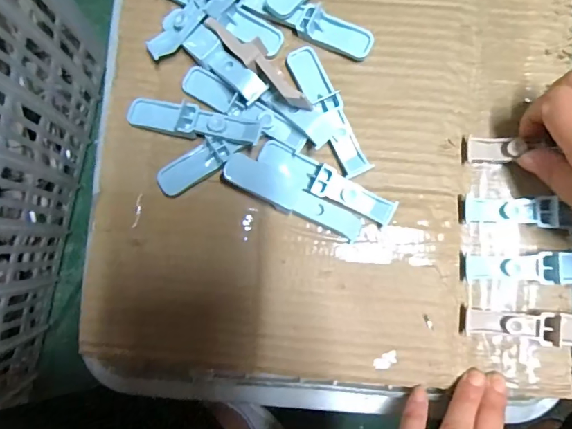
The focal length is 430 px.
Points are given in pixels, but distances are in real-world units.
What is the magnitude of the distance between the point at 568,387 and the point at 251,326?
0.719 feet

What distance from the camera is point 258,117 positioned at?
297 millimetres

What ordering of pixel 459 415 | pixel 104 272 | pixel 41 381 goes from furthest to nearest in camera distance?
pixel 41 381
pixel 104 272
pixel 459 415

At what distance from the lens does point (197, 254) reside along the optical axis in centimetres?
30.5

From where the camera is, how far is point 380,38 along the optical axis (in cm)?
31.8

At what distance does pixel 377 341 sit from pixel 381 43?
0.703ft

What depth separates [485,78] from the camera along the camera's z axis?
31.5cm

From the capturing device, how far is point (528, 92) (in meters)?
0.31

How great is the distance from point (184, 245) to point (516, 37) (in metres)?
0.28

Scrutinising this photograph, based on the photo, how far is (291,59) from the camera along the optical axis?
308 mm

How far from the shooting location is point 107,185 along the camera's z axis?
305 mm

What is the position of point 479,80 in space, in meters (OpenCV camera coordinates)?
(0.140, -0.097, 0.314)

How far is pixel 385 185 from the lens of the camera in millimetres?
306

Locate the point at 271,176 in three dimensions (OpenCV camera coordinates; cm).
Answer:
(-1.0, -2.6, 29.7)

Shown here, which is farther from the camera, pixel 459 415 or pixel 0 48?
pixel 0 48

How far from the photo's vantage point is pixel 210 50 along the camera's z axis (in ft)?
0.98

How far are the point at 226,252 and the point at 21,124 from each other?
30.2 centimetres

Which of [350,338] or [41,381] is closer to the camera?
[350,338]

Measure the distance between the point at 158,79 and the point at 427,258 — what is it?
0.23 meters

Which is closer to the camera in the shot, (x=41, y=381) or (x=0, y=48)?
(x=0, y=48)

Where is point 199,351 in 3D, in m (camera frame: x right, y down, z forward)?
(-0.062, 0.097, 0.307)

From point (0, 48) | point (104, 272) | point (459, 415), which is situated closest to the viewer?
point (459, 415)

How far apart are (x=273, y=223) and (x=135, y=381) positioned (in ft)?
0.50
